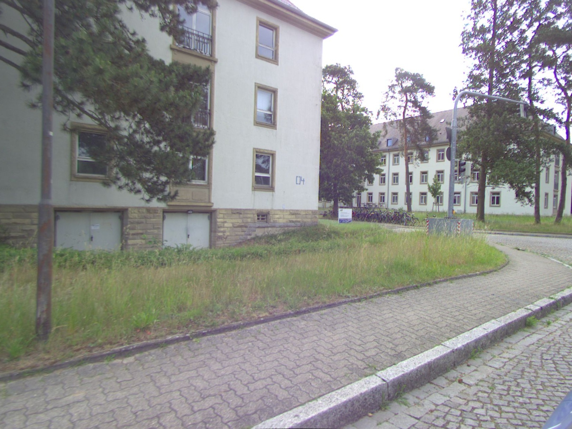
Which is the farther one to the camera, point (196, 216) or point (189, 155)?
point (196, 216)

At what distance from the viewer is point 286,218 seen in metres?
20.9

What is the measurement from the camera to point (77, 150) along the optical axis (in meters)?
14.7

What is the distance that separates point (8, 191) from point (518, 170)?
2782 cm

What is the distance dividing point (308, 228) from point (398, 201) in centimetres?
4809

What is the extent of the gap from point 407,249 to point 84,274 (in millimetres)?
6581

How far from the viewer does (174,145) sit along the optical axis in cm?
1075

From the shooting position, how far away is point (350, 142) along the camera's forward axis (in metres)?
33.8

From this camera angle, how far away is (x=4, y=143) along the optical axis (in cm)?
1319

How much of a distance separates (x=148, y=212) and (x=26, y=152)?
4.88 metres

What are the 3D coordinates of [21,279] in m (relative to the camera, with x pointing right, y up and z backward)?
(-3.56, -0.84, -4.96)

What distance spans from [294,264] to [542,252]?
417 inches

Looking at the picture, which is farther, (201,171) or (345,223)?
(345,223)

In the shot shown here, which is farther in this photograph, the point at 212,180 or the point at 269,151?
the point at 269,151

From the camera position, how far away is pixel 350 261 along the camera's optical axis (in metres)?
7.07

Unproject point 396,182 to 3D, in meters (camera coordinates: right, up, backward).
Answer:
(20.31, 5.70, -64.50)

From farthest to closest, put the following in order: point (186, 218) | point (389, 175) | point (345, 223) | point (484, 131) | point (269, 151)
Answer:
point (389, 175) > point (484, 131) > point (345, 223) > point (269, 151) > point (186, 218)

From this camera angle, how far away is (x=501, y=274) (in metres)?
7.32

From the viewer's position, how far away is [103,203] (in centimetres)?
1519

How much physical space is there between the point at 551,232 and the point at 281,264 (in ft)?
77.6

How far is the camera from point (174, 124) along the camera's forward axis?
367 inches

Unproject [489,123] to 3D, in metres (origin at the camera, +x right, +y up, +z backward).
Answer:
(15.34, 6.62, -26.12)

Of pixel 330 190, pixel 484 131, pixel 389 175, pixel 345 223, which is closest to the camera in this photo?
pixel 345 223
